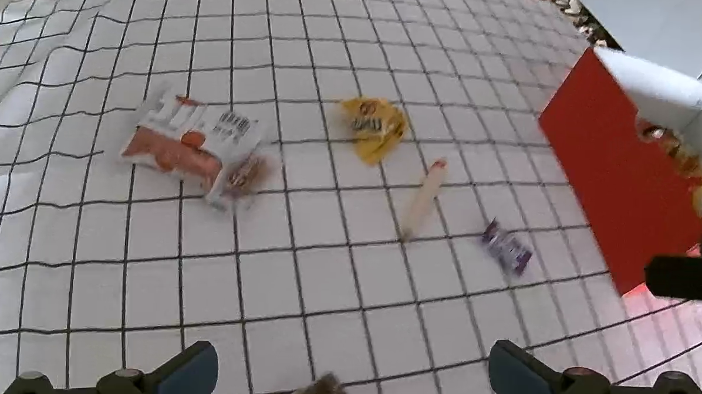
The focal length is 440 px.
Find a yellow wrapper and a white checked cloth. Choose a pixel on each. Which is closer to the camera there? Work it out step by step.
Yellow wrapper: at (376, 124), depth ≈ 32.7 cm
White checked cloth: at (40, 253), depth ≈ 24.3 cm
Comparison: 24.3 < 32.7
Closer: white checked cloth
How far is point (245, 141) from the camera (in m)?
0.303
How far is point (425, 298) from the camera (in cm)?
29.2
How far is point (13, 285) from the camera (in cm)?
22.8
